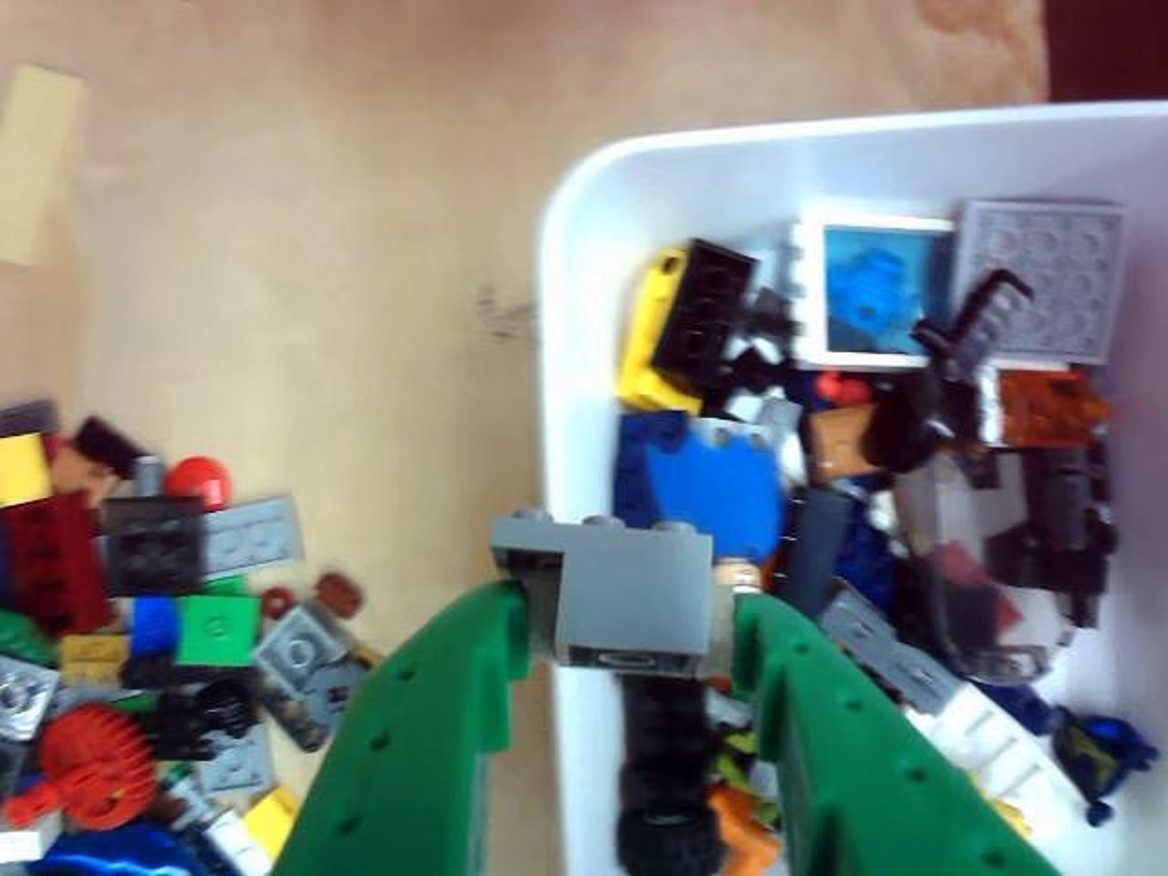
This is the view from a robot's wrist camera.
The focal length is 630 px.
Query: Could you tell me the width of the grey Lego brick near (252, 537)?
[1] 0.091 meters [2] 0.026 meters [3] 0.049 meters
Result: 2
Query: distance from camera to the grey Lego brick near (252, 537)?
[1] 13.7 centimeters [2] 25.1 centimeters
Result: 2
